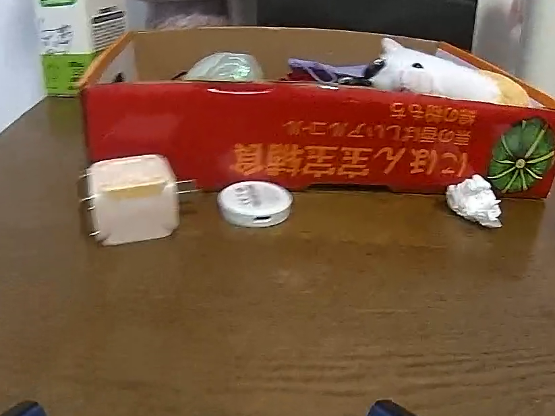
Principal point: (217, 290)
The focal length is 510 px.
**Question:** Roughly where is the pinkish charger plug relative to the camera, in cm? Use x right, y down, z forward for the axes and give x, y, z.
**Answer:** -3.7, -4.0, 24.4

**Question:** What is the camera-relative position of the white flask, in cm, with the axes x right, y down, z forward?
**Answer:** 37.7, -29.8, 40.8

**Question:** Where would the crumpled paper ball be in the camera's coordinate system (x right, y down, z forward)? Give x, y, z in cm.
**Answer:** 15.8, -4.9, 26.7

